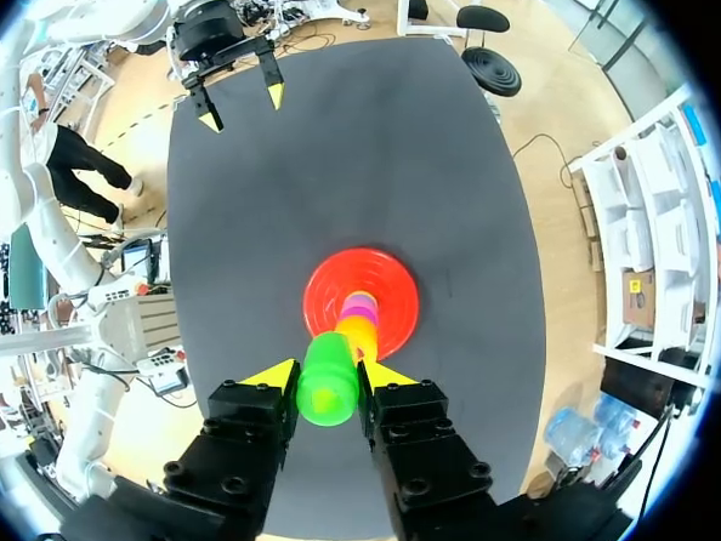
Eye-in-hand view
Operator: what's the gap in depth from the surface at [254, 189] to the surface at [148, 249]
Answer in inches.
Robot: 16.0 in
Operator: Estimate the camera's range to the surface at [406, 267]. Answer in inches.
Robot: 15.1 in
Operator: Which one is more distant from the lens: the surface at [528, 125] or the green cylinder seen at [325, 379]?
Robot: the surface at [528, 125]
